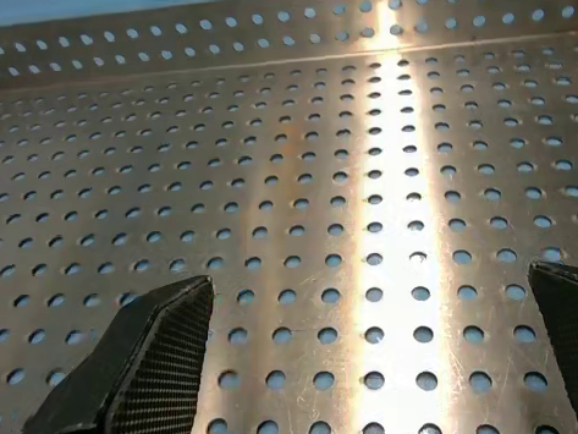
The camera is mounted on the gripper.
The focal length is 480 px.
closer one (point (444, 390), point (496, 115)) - Point (444, 390).
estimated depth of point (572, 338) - 3.3 inches.
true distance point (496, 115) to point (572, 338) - 6.2 inches.
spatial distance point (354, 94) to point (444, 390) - 6.3 inches.
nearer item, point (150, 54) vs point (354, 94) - Point (354, 94).
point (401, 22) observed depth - 10.2 inches.
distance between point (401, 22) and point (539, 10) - 2.9 inches.
